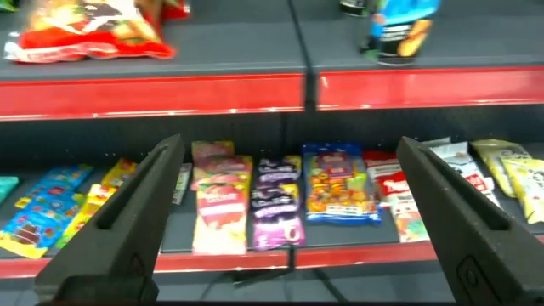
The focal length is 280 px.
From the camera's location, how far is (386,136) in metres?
0.77

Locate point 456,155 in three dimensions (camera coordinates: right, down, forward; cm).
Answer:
(47.3, -1.2, 71.4)

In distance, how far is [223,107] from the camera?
30.8 centimetres

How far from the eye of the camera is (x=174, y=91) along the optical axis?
0.989ft

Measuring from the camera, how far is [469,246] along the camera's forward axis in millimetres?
82

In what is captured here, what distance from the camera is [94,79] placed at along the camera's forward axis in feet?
0.98

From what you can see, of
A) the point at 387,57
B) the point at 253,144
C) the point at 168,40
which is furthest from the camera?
the point at 253,144

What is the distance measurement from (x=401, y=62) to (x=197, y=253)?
0.52m

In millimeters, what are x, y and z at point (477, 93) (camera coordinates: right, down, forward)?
(227, -73, 306)

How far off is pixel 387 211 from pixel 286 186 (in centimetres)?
24.2

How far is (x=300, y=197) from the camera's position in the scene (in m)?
0.67

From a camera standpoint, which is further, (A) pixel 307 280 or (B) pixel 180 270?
(A) pixel 307 280

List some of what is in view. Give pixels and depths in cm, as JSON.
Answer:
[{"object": "shelf", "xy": [170, 89], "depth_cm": 30.1}]

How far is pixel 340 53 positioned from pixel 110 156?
0.70 meters

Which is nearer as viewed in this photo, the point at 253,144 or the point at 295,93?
the point at 295,93

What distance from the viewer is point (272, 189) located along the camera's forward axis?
0.69 metres

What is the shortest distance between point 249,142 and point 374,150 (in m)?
0.35

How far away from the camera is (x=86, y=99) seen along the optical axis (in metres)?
0.30
